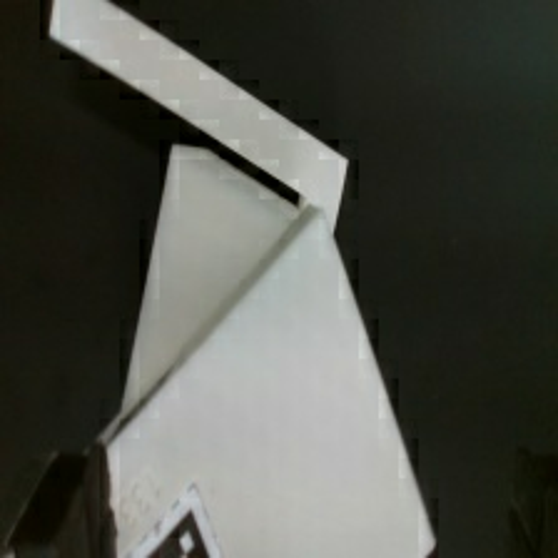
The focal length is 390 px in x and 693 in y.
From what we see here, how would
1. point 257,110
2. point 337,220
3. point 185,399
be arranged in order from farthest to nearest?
point 337,220
point 257,110
point 185,399

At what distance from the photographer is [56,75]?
0.240 metres

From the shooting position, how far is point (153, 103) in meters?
0.246

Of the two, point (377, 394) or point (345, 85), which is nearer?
point (377, 394)

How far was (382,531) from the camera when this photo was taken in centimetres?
10.4

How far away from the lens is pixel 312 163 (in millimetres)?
233

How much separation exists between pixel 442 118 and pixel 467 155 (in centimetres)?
2.3

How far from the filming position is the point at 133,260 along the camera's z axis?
0.254 m

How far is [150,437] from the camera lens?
9.8 cm

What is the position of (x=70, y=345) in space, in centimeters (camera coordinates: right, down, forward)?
(-13.7, 2.6, 25.5)

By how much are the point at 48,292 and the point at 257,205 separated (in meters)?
0.189

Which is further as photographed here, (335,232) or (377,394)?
(335,232)

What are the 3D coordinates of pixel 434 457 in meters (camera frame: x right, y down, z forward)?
(0.112, 0.076, 0.290)

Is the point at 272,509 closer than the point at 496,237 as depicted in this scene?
Yes

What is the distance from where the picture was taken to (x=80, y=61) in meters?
0.240

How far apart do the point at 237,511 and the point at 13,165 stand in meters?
0.220

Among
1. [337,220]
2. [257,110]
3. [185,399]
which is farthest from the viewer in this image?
[337,220]

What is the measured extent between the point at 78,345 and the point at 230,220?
177 mm

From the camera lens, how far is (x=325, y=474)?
10.2 cm

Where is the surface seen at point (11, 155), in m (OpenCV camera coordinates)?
(-0.166, -0.041, 0.241)

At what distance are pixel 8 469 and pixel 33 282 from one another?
0.074 metres

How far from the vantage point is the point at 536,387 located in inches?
11.53

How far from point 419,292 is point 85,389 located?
0.750 feet
